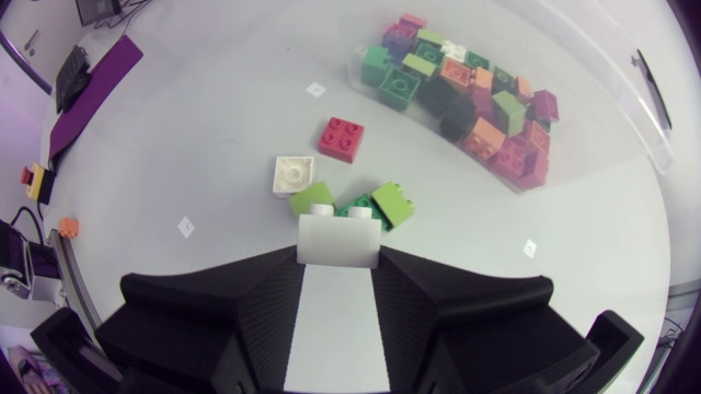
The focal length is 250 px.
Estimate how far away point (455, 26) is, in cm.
11.2
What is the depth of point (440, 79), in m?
0.162
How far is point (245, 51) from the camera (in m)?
0.285
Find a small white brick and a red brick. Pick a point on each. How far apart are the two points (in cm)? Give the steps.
Small white brick: pixel (292, 173), depth ~ 20.6 cm
Red brick: pixel (341, 138), depth ~ 21.4 cm
Difference in the image plane ~ 5.1 cm
Depth difference = 21.4 - 20.6 = 0.8 cm
Distance = sqrt(difference in the image plane**2 + depth difference**2) = sqrt(5.1**2 + 0.8**2) = 5.2 cm
